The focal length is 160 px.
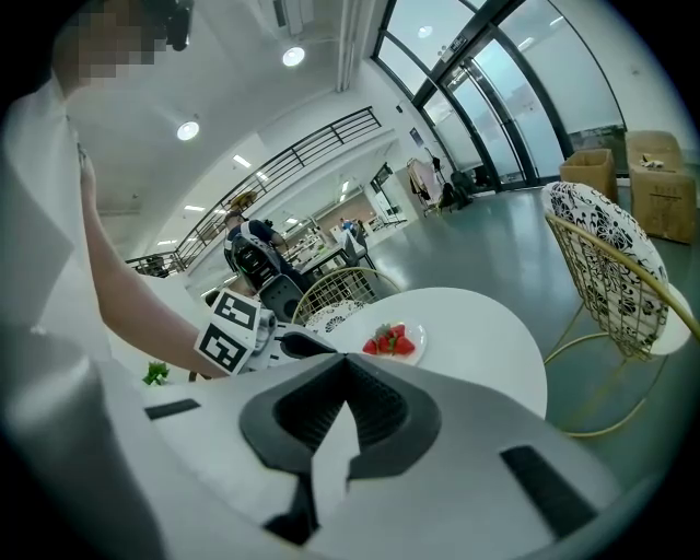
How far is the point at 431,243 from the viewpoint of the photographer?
257.8cm

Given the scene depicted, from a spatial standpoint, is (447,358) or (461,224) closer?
(447,358)

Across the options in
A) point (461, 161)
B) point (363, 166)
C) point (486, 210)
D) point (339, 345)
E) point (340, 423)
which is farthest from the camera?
point (363, 166)

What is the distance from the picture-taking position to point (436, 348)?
24.2 cm

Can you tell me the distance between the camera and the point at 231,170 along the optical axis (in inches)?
142.52

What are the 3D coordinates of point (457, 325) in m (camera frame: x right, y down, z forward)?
(0.192, 0.088, 0.255)

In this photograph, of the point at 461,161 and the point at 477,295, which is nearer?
the point at 477,295

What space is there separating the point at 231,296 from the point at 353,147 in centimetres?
488.1

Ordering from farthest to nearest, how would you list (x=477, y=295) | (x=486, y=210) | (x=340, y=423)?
(x=486, y=210), (x=477, y=295), (x=340, y=423)

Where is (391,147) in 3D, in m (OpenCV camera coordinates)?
(1.250, -3.789, 4.096)

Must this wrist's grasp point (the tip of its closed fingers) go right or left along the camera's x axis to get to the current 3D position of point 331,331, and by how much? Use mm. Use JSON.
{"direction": "left", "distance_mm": 44}

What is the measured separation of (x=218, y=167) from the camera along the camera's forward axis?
343.9 centimetres

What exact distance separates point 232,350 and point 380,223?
17.851 ft

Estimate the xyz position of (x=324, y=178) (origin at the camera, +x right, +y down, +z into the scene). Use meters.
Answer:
(-0.662, -2.631, 4.116)

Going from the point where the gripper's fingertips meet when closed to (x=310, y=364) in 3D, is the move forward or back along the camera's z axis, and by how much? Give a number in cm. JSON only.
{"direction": "back", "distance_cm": 1.9}

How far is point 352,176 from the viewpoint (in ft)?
15.165

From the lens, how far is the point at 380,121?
3.666 m

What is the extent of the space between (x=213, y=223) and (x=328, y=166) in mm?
3742

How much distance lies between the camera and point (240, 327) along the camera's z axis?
165 mm

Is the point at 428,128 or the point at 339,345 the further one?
the point at 428,128

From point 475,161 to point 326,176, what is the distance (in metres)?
3.530

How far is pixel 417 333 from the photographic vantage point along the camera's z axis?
0.956 feet

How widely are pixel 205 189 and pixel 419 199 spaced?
6.182 metres

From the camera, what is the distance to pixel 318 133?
3695 mm

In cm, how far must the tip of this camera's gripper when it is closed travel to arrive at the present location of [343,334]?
35.3

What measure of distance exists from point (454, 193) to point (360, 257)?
2.775 metres

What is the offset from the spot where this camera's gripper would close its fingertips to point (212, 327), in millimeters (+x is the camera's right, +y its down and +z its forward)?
(-141, 4, 40)
